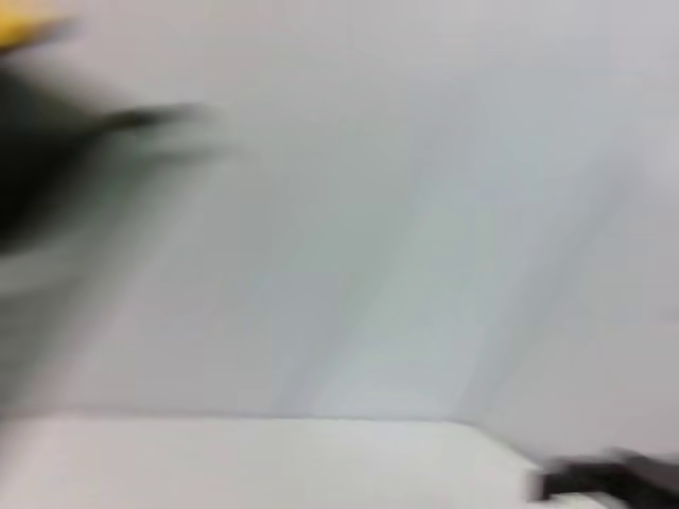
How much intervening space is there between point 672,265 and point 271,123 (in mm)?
589

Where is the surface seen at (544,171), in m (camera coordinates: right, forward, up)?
(0.230, 0.705, 0.094)

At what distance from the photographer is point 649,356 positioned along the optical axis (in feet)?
2.73

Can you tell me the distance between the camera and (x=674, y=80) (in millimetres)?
764

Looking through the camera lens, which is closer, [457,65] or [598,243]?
[457,65]

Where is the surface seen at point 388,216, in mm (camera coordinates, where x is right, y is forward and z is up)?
(53, 611, 38)

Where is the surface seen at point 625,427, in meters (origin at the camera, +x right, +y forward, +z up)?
(0.376, 0.838, -0.219)

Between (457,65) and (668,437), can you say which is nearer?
(457,65)

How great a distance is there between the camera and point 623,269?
83.7 cm

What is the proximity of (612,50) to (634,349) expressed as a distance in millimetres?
384

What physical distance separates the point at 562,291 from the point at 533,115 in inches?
11.65

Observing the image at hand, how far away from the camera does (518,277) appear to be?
777mm

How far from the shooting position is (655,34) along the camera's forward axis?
69.9 cm

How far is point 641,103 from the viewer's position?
2.455 ft

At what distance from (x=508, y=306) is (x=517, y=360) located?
10.7 cm

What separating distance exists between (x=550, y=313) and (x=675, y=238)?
0.18 metres

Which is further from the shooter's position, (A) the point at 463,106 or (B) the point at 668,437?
(B) the point at 668,437

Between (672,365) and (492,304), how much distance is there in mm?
255

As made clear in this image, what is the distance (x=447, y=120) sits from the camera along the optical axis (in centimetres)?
58.4

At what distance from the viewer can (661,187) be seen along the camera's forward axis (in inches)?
32.45

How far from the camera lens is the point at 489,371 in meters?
0.84
